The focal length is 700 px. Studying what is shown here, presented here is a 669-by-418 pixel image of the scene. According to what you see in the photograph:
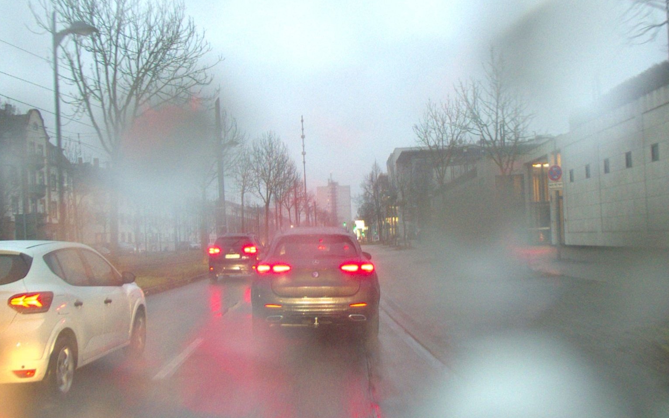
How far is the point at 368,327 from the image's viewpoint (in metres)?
9.25

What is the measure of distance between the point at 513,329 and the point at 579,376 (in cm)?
329

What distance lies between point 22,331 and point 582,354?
19.3ft

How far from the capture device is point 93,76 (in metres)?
19.5

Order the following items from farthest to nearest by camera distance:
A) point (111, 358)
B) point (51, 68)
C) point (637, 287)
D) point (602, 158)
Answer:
1. point (602, 158)
2. point (51, 68)
3. point (637, 287)
4. point (111, 358)

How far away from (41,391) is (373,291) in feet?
15.0

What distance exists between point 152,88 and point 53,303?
14.3 m

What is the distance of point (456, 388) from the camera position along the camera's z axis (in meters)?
7.05

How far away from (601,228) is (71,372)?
1141 inches

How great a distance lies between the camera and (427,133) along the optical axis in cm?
3444

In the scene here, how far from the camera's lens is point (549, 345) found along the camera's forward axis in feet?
28.7

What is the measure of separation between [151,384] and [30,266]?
1997mm

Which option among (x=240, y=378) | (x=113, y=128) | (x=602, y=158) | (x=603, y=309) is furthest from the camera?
(x=602, y=158)

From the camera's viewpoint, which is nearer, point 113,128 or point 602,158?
point 113,128

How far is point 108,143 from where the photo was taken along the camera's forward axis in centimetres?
2058

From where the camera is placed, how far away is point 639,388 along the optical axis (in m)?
6.34

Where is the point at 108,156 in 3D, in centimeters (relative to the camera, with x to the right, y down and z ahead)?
(-670, -148, 2079)

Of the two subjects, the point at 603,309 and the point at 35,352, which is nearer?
the point at 35,352

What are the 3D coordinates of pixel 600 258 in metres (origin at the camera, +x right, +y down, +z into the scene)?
(9.80, 1.73, 25.98)

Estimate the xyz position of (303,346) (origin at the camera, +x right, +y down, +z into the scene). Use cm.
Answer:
(-40, 172, 917)

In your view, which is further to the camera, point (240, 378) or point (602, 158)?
point (602, 158)

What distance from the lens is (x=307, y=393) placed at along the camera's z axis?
29.7 ft

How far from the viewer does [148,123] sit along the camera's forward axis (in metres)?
22.4
